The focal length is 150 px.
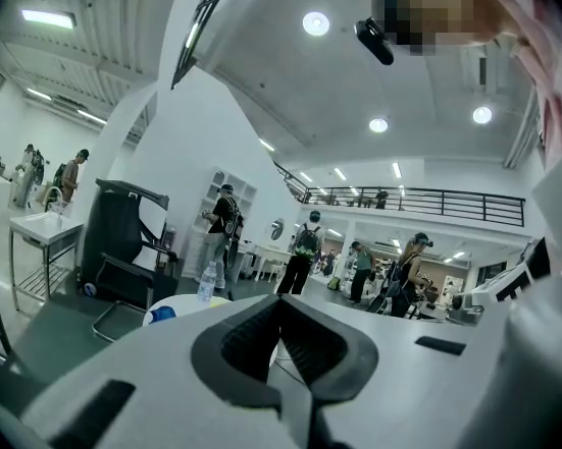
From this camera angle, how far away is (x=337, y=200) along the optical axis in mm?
6102

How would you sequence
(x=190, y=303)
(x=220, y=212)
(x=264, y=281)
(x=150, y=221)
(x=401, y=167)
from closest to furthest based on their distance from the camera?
(x=190, y=303) < (x=150, y=221) < (x=220, y=212) < (x=264, y=281) < (x=401, y=167)

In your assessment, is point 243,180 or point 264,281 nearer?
point 243,180

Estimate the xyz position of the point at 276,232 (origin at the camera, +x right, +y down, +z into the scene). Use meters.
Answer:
(-0.104, 0.209, 3.900)

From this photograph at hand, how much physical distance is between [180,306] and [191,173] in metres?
2.505

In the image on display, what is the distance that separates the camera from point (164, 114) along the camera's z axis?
1.844m

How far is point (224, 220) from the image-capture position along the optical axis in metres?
1.985

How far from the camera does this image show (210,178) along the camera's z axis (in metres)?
2.427

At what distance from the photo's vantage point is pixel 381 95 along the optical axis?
3340 mm

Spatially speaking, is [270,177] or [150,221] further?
[270,177]

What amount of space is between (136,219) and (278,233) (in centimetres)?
321.5

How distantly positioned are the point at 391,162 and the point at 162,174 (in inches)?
305.98

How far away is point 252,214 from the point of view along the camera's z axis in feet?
10.877

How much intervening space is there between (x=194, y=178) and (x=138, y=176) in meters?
0.939

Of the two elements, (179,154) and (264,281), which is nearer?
(179,154)

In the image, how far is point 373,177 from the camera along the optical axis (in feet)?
22.691

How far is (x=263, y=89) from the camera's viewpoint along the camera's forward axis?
4634mm

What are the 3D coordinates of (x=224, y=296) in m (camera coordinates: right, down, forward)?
(-0.802, 1.050, 2.022)

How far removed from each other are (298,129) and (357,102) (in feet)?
9.317

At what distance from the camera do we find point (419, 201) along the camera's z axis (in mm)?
4471

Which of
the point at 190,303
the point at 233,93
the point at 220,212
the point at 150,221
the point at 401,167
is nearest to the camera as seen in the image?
the point at 190,303

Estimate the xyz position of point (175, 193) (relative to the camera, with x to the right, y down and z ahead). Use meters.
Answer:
(-1.779, -0.512, 2.258)

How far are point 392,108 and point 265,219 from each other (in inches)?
211.44
